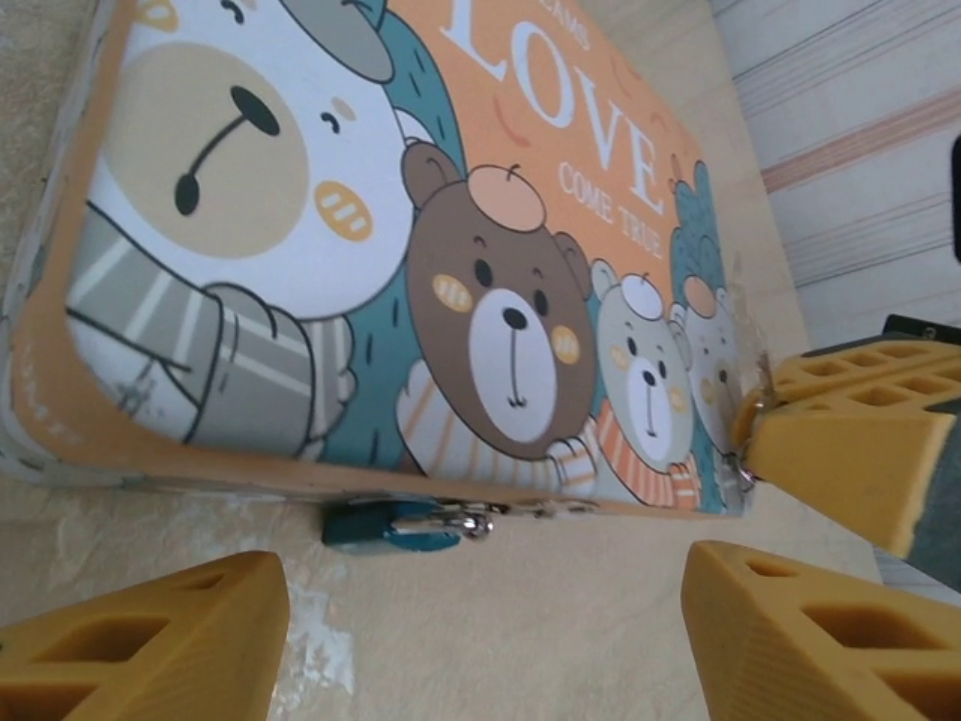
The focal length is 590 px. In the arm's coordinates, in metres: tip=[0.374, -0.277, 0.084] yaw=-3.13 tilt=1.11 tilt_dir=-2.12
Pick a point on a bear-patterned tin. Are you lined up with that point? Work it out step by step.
Bear-patterned tin: pixel (349, 247)
Where the gripper would land if lowered straight down: (479, 570)
Gap right in the image ~ -0.037 m
Gap up in the image ~ 0.038 m
Image right, in the arm's axes = (cos(yaw), sin(yaw)) = (cos(-3.13), sin(-3.13)) = (-1.000, -0.012)
Image up, in the arm's axes = (-sin(yaw), cos(yaw)) = (0.012, -1.000)
Move = gap right * image right + gap up * image up = -0.037 * (-1.000, -0.012) + 0.038 * (0.012, -1.000) = (0.037, -0.038) m
New position = tip + move = (0.374, -0.277) + (0.037, -0.038) = (0.411, -0.315) m
Distance to move = sqrt(0.037**2 + (-0.038)**2) = 0.053 m
Lined up (within 0.02 m)? 0.053 >= 0.02, so no
